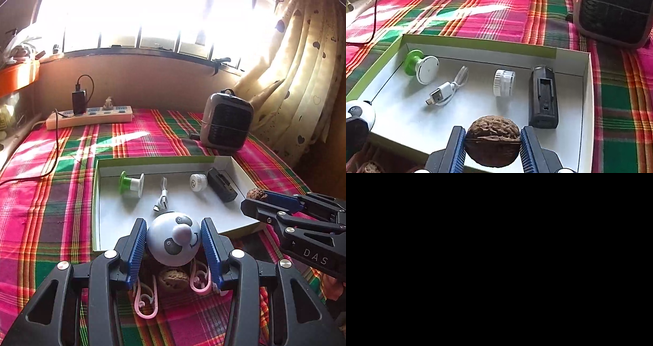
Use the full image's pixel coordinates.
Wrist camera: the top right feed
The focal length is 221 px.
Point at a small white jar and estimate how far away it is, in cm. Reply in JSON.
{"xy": [505, 83], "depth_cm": 21.3}
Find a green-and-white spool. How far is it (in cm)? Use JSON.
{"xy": [421, 65], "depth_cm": 23.4}
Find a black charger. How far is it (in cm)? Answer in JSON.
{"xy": [543, 97], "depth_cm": 20.0}
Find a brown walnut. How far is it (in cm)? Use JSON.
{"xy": [493, 146], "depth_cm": 10.8}
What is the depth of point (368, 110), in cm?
13.5
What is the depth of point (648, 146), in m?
0.168
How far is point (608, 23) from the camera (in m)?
0.255
